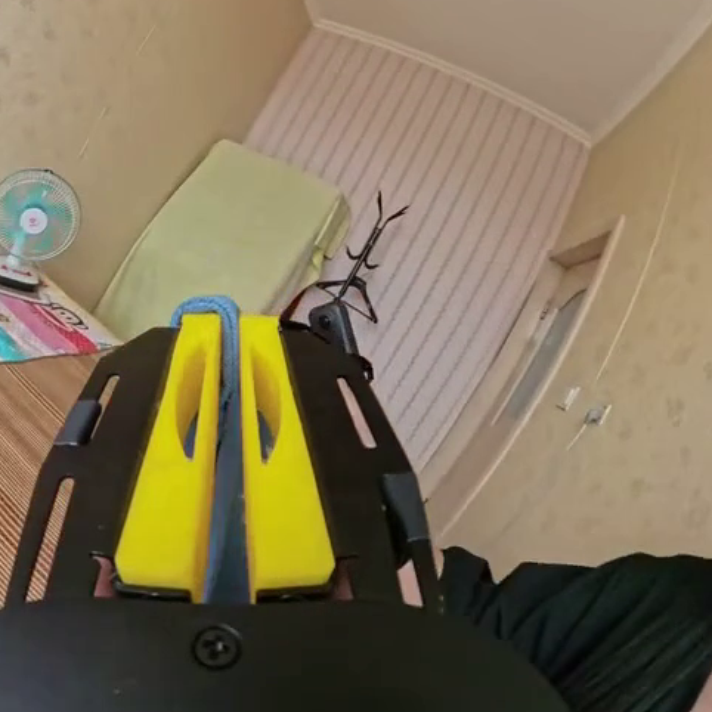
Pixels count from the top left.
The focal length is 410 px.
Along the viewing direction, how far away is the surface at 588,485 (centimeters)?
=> approx. 117.6 cm
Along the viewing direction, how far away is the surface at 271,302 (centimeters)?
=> approx. 237.9 cm
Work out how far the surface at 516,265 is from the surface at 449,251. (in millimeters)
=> approx. 466 mm
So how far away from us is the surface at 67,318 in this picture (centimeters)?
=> approx. 132.3 cm
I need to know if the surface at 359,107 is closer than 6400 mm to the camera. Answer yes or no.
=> yes
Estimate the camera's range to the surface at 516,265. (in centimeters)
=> approx. 274.2 cm
